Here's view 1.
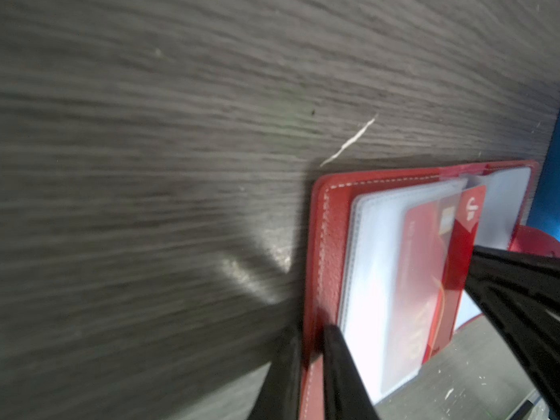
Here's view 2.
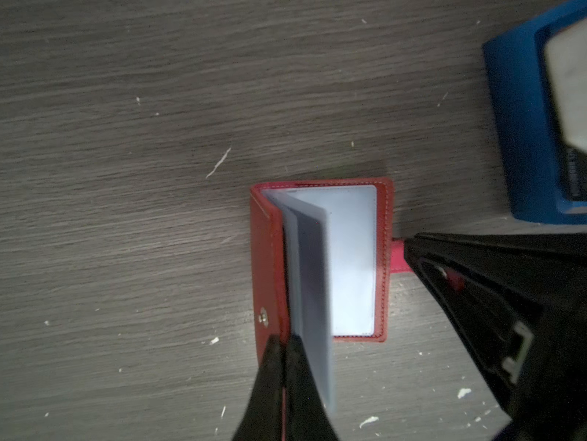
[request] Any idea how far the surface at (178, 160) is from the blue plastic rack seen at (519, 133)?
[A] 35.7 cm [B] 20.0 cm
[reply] [B] 20.0 cm
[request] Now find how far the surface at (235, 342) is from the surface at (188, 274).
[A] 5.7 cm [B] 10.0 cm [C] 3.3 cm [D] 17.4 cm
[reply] [A] 5.7 cm
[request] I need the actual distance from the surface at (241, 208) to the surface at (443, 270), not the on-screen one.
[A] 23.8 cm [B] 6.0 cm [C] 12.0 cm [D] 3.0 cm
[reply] [C] 12.0 cm
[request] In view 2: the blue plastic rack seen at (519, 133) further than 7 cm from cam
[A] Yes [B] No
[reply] [A] Yes
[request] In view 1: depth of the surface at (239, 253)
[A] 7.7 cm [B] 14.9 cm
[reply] [A] 7.7 cm
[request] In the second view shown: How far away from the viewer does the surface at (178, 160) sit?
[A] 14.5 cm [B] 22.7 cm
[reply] [A] 14.5 cm
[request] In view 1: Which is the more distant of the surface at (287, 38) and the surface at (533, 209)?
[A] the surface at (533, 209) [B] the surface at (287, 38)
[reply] [A] the surface at (533, 209)
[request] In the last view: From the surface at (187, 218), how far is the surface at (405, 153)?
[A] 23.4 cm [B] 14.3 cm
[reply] [B] 14.3 cm
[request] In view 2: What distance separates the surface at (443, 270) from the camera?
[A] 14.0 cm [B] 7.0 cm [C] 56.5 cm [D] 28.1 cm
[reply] [A] 14.0 cm
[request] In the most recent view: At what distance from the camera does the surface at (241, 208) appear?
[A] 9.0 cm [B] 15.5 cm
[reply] [B] 15.5 cm
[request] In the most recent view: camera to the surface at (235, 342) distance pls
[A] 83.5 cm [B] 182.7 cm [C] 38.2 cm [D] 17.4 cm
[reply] [D] 17.4 cm
